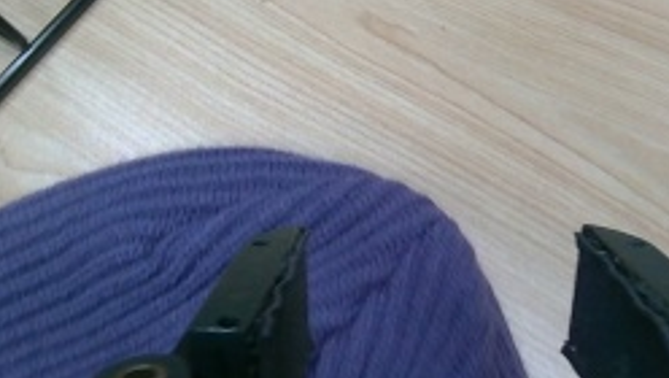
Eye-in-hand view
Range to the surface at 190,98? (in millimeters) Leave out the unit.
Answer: 206
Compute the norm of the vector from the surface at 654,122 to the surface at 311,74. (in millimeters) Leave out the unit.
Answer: 114
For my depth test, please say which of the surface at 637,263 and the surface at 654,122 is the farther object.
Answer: surface at 654,122
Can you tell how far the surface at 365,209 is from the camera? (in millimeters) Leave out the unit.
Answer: 178
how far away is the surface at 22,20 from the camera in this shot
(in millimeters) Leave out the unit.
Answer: 227
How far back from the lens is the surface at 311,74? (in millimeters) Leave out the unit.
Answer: 204
